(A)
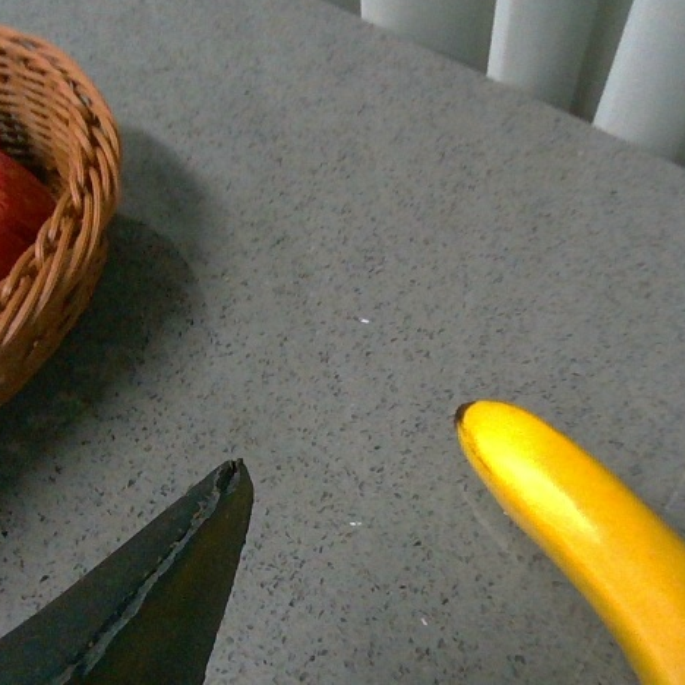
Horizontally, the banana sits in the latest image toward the right.
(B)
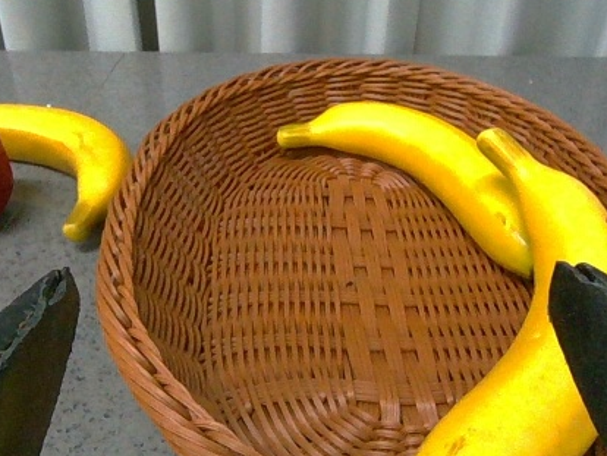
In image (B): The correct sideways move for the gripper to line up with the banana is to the left.
